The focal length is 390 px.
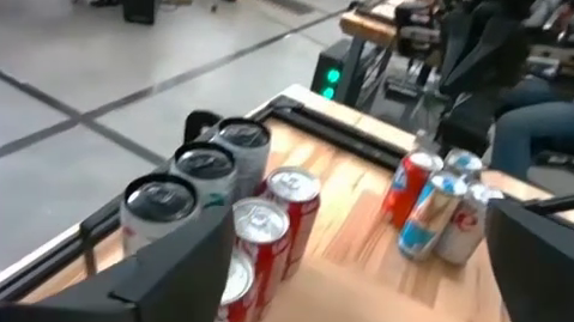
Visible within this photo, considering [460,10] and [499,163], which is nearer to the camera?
[460,10]

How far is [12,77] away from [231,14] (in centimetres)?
232.0

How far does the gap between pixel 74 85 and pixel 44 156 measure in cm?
74.7

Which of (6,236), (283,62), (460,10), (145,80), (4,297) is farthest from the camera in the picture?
(283,62)

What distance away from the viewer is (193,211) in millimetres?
295

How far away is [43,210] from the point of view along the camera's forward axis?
1640 millimetres

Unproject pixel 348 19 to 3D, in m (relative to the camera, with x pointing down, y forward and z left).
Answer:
(-0.632, 1.710, -0.274)

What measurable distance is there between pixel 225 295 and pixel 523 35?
0.304 metres

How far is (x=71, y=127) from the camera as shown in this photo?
6.953 feet

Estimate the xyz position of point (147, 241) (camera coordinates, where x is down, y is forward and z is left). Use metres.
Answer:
(0.058, 0.287, 0.100)

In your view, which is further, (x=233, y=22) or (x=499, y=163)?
(x=233, y=22)

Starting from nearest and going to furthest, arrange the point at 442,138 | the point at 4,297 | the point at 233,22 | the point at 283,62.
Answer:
the point at 4,297
the point at 442,138
the point at 283,62
the point at 233,22

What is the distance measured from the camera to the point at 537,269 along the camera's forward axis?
0.262 feet

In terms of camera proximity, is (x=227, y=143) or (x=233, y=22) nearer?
(x=227, y=143)

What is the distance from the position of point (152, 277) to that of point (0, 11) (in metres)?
3.963

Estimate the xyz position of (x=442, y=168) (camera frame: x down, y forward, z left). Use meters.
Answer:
(0.011, 0.564, -0.232)

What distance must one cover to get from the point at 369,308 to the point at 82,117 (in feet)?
7.181

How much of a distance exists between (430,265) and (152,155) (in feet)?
5.754

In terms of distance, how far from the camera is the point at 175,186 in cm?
31.5

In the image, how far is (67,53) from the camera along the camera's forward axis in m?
2.803

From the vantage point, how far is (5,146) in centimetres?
190.6

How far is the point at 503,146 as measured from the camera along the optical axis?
1.639 m

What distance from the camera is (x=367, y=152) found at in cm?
77.6
